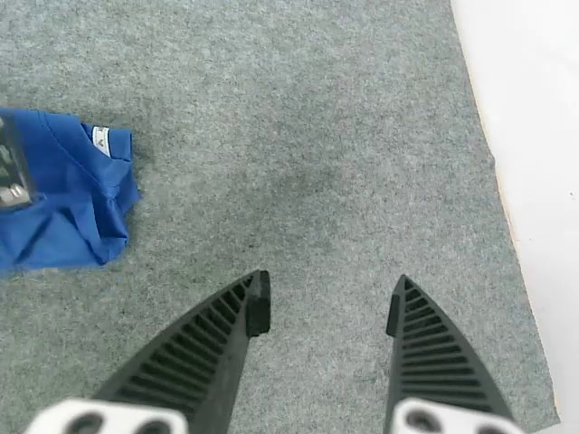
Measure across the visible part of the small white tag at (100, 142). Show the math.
Real size ≈ 2.0 cm
Endpoints: (100, 126), (101, 151)
Apparent size = sqrt((101 - 100)^2 + (151 - 126)^2) = 25 px
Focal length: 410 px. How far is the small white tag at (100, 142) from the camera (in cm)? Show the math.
Distance = focal length * real size / apparent size = 410 * 2.0 / 25 = 32.8 cm
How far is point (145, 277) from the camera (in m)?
0.316
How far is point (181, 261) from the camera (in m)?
0.328
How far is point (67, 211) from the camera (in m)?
0.290
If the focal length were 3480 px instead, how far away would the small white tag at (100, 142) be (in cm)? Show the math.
Distance = focal length * real size / apparent size = 3480 * 2.0 / 25 = 278.4 cm
